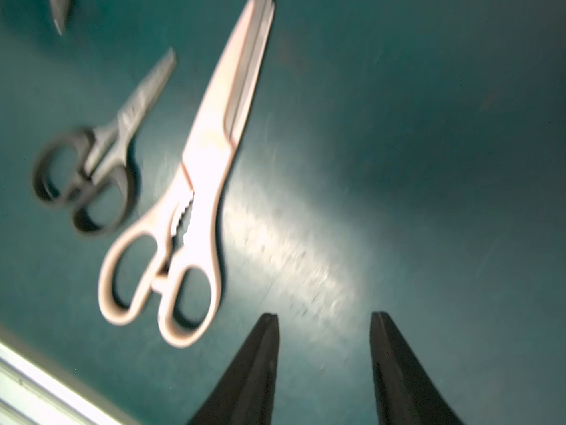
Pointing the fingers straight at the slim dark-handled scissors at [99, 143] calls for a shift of 13 centimetres left and 3 centimetres up.
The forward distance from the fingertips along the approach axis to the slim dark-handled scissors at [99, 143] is 9 centimetres.
